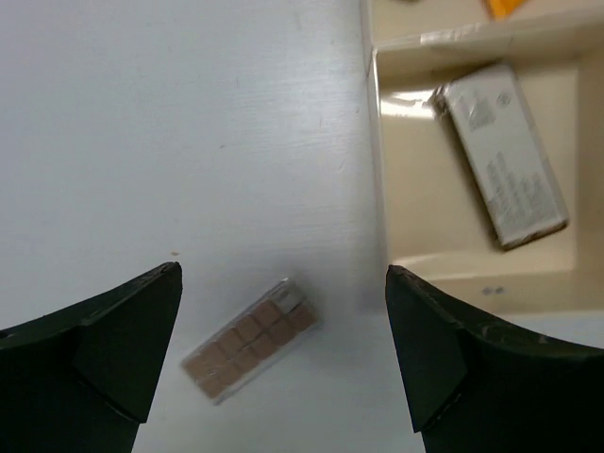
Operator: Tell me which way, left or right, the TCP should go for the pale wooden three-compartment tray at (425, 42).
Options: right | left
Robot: right
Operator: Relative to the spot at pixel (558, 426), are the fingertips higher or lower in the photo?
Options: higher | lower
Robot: higher
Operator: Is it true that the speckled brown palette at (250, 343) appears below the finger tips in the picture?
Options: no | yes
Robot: yes
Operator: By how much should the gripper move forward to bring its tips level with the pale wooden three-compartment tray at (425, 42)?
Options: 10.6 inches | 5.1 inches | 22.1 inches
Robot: 5.1 inches
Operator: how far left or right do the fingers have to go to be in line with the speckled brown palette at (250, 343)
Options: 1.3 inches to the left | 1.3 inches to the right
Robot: 1.3 inches to the left
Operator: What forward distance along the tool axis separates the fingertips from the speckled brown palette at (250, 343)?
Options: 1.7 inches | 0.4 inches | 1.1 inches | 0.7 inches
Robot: 1.7 inches
